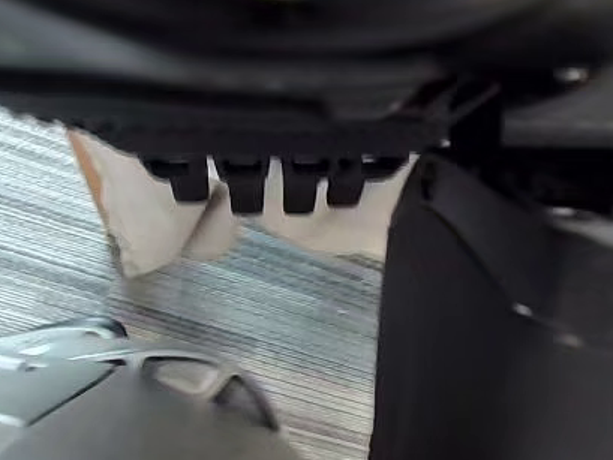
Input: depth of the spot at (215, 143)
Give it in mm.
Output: 76
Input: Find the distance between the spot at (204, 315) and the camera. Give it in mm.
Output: 563
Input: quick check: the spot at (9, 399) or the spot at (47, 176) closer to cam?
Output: spot at (9, 399)
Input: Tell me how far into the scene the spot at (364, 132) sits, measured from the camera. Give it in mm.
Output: 68
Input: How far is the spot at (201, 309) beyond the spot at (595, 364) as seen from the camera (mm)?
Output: 522
